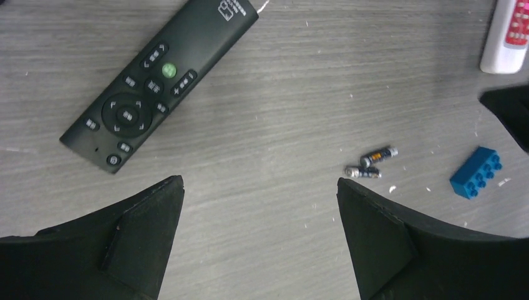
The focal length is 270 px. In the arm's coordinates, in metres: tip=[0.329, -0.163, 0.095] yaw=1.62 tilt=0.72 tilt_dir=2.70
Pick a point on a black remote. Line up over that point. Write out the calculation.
Black remote: at (208, 25)
Where the gripper would land: (223, 150)
Gap right in the picture ≈ -0.012 m
Gap up in the picture ≈ 0.091 m
Picture right, in the arm's axes = (cos(yaw), sin(yaw)) = (cos(1.62), sin(1.62)) = (-0.049, 0.999)
Picture up, in the arm's axes = (-sin(yaw), cos(yaw)) = (-0.999, -0.049)
Move = gap right · picture right + gap up · picture up = -0.012 · (-0.049, 0.999) + 0.091 · (-0.999, -0.049) = (-0.090, -0.016) m
Goal = tip + move = (0.329, -0.163) + (-0.090, -0.016) = (0.239, -0.179) m
Distance to move = √((-0.090)² + (-0.016)²) = 0.091 m
Already lined up (within 0.02 m)? 0.091 ≥ 0.02, so no
